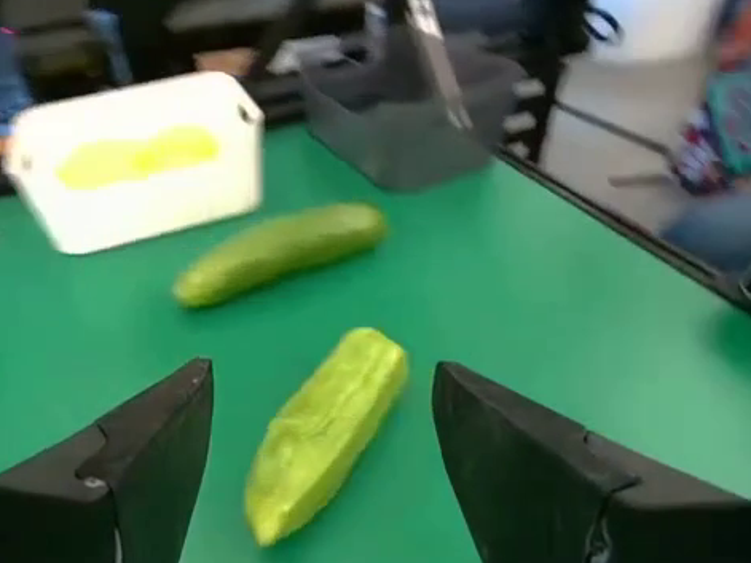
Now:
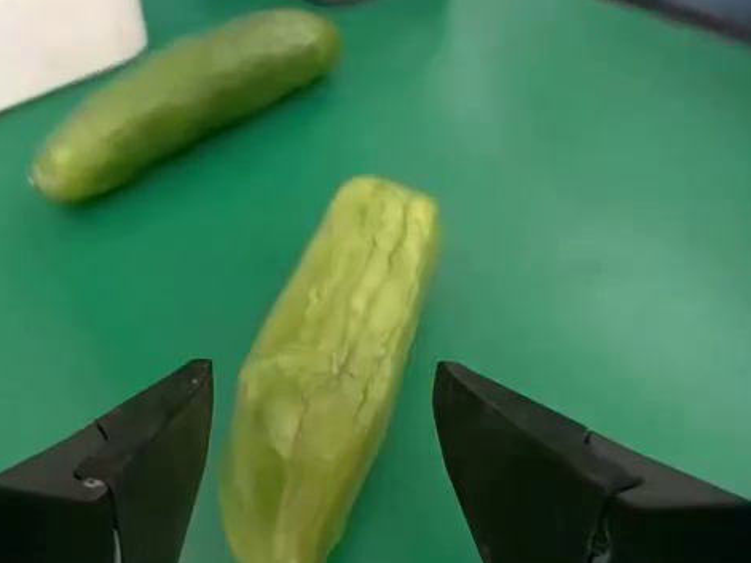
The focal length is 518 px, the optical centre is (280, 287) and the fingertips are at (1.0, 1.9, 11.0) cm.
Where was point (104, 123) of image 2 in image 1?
[222, 263]
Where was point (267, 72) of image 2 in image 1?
[332, 245]
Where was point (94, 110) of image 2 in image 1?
[218, 254]
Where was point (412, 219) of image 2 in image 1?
[385, 358]
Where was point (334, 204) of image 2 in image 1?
[341, 341]
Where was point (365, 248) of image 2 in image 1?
[353, 369]
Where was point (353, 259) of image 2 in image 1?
[344, 374]
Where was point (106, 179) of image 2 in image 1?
[214, 297]
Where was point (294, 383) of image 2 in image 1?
[292, 431]
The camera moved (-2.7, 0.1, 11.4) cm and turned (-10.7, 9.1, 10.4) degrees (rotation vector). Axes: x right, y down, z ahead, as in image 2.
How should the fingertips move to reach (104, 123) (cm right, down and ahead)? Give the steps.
Match in image 1: (222, 263)
Lens distortion: small
With the camera's turn undone = (222, 263) rotated by (10.7, -9.1, -10.4) degrees = (121, 181)
Shift in y = 181 − 123 = 58 px
Pixels from centre = 181 − 287 = -106 px
Depth = (focal length × move down − pixels from centre × move ahead) / shift = (518 × 0.1 − (-106) × 11.4) / 58 = (51.8 − (-1208.4)) / 58 = 1260.2 / 58 = 21.7 cm
Right of the camera = (x − centre x) × depth / focal length = (104 − 280) × 21.7 / 518 = -7.4 cm
Down from the camera = (y − centre y) × depth / focal length = (123 − 287) × 21.7 / 518 = -6.9 cm
Offset = (right, down, depth) − fingertips = (-7.4, -6.9, 21.7) − (1.0, 1.9, 11.0) = (-8.4, -8.8, 10.7) cm
Between the fingers? no
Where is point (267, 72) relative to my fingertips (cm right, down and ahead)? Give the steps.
Match in image 1: (332, 245)
Lens distortion: small
With the camera's turn undone = (332, 245) rotated by (10.7, -9.1, -10.4) degrees = (232, 144)
Shift in y = 144 − 72 = 72 px
Pixels from centre = 144 − 287 = -143 px
Depth = (focal length × move down − pixels from centre × move ahead) / shift = (518 × 0.1 − (-143) × 11.4) / 72 = (51.8 − (-1630.2)) / 72 = 1682 / 72 = 23.4 cm
Right of the camera = (x − centre x) × depth / focal length = (267 − 280) × 23.4 / 518 = -0.6 cm
Down from the camera = (y − centre y) × depth / focal length = (72 − 287) × 23.4 / 518 = -9.7 cm
Offset = (right, down, depth) − fingertips = (-0.6, -9.7, 23.4) − (1.0, 1.9, 11.0) = (-1.6, -11.6, 12.4) cm
Between the fingers? no
